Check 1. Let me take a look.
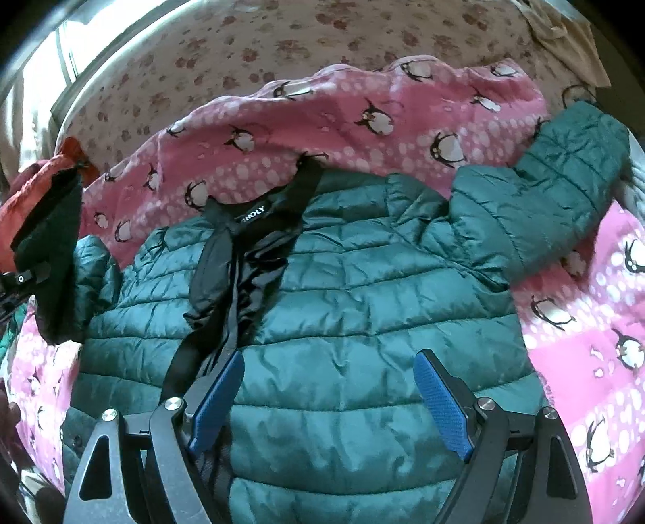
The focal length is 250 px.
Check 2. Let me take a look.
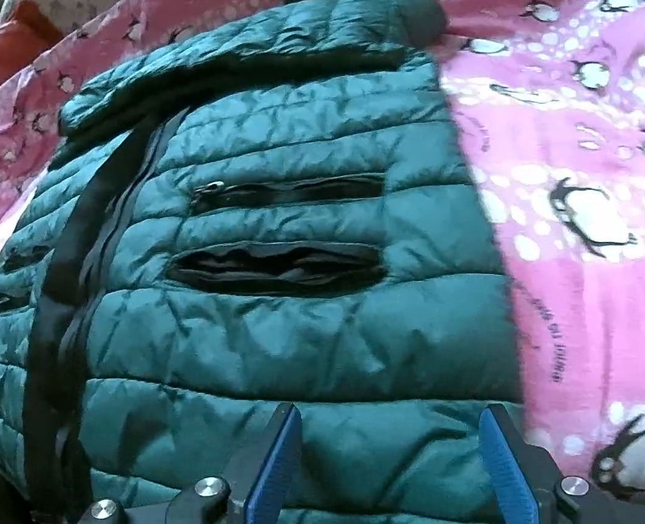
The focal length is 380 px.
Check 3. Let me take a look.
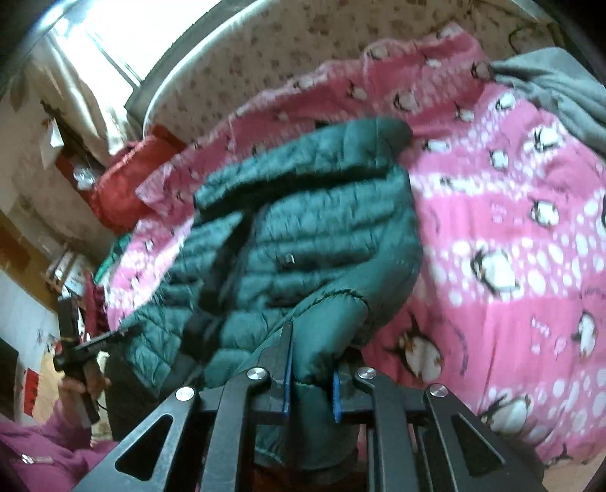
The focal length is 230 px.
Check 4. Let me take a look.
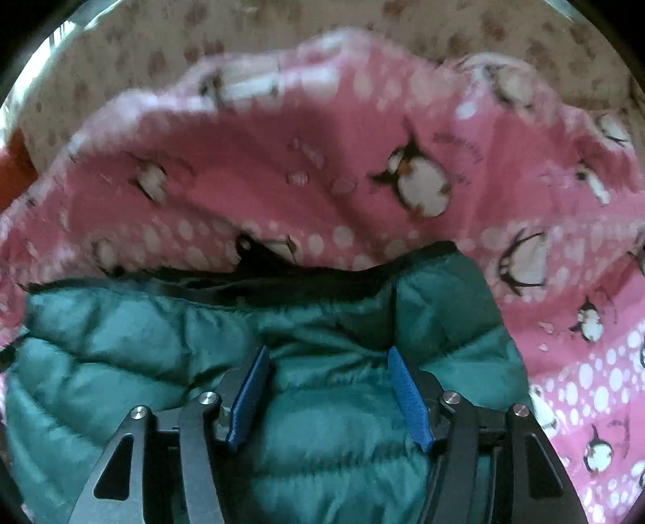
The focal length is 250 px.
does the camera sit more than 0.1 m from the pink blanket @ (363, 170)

yes

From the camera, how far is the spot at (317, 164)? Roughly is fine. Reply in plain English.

The depth of the spot at (317, 164) is 0.13 m.

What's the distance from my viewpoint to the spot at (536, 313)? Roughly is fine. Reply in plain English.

From the viewpoint of this photo, the spot at (536, 313) is 0.15 m away.

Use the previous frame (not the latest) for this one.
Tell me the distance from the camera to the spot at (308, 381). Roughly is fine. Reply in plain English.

The camera depth at the spot at (308, 381) is 0.09 m.

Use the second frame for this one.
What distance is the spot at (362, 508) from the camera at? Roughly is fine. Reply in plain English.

The spot at (362, 508) sits 0.11 m from the camera.

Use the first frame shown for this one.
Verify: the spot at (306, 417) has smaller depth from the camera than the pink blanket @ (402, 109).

yes

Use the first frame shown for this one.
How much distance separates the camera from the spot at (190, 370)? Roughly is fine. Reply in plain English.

The camera depth at the spot at (190, 370) is 0.15 m.

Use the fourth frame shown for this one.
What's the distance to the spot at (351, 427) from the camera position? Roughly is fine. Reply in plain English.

The camera depth at the spot at (351, 427) is 0.08 m.

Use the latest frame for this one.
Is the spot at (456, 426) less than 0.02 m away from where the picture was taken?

no

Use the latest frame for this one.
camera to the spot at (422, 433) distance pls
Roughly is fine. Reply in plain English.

Measured from the camera, the spot at (422, 433) is 0.07 m away.

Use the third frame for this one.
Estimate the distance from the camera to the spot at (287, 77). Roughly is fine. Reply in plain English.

The z-distance from the camera to the spot at (287, 77) is 0.42 m.

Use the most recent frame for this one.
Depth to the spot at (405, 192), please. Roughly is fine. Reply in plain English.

Looking through the camera, the spot at (405, 192) is about 0.13 m away.

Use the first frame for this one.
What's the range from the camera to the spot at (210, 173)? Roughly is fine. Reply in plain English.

The depth of the spot at (210, 173) is 0.32 m.

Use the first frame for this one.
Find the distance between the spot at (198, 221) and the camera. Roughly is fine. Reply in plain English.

The distance between the lens and the spot at (198, 221) is 0.32 m.

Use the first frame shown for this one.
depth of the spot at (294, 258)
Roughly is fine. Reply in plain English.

The spot at (294, 258) lies at roughly 0.24 m from the camera.

